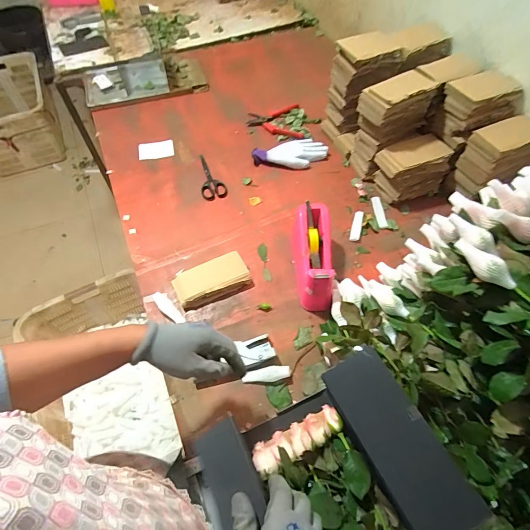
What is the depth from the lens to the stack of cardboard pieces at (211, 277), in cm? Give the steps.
Edges: (176, 297), (248, 268)
Physical size parallel to the image plane ~ 16.4 cm
Apparent size = sqrt((248 - 176)**2 + (297 - 268)**2) = 78 px
Focal length ~ 340 px
Depth = focal length * physical size / apparent size = 340 * 16.4 / 78 = 71.5 cm
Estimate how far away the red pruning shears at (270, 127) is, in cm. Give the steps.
Edges: (248, 115), (299, 106)
Physical size parallel to the image plane ~ 15.6 cm
Apparent size = sqrt((299 - 248)**2 + (115 - 106)**2) = 52 px
Depth = focal length * physical size / apparent size = 340 * 15.6 / 52 = 102.0 cm
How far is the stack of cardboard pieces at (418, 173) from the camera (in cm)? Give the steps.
Edges: (373, 175), (453, 153)
Physical size parallel to the image plane ~ 20.5 cm
Apparent size = sqrt((453 - 373)**2 + (175 - 153)**2) = 83 px
Depth = focal length * physical size / apparent size = 340 * 20.5 / 83 = 84.0 cm
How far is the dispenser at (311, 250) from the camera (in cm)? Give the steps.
Edges: (308, 201), (318, 312)
Physical size parallel to the image plane ~ 22.8 cm
Apparent size = sqrt((318 - 308)**2 + (312 - 201)**2) = 111 px
Depth = focal length * physical size / apparent size = 340 * 22.8 / 111 = 69.8 cm
